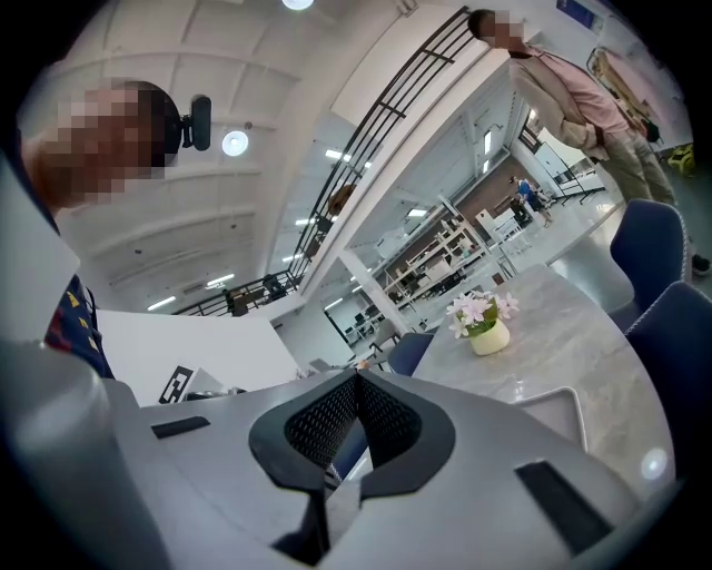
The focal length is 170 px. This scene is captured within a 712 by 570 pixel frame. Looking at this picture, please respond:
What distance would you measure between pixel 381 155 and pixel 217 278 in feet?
23.12

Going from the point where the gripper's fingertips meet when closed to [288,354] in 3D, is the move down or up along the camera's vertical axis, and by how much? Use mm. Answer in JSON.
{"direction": "down", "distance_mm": 1109}

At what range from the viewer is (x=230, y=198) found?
13.347 feet

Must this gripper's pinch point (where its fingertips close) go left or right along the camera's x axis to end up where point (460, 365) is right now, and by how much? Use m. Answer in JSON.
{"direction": "right", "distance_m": 0.372}

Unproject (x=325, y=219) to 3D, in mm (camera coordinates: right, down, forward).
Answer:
(-748, -1697, 3851)

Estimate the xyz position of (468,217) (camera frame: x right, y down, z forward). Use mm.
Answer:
(4037, -2583, 5058)

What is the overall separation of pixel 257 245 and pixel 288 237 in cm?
130.9

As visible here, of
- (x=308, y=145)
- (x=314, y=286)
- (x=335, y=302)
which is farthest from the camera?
(x=335, y=302)

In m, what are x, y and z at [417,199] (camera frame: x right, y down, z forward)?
(1.497, -2.188, 3.649)

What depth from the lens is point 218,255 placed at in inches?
203.37

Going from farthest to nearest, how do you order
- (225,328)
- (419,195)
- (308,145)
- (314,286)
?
(314,286) > (419,195) > (308,145) > (225,328)

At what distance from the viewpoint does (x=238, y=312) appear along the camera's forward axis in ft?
13.71

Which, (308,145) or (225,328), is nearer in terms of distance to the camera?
(225,328)

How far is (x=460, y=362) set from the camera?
0.52 meters

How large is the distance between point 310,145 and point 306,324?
516.8cm

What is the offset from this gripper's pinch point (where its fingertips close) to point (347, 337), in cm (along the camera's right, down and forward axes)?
(-29.2, 164.0, 562.5)

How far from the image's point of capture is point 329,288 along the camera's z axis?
18.588 ft

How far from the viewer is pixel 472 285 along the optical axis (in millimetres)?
2528

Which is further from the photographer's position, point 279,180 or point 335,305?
point 335,305

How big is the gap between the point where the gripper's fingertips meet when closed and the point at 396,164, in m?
2.87

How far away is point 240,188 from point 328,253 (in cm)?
369.9

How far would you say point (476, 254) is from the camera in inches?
82.84

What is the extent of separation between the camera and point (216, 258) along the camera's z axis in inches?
204.48

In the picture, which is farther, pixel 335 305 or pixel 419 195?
pixel 335 305

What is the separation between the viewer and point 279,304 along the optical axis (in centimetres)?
444.8

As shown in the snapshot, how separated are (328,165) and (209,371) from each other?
5.62 metres

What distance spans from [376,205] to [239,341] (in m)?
3.23
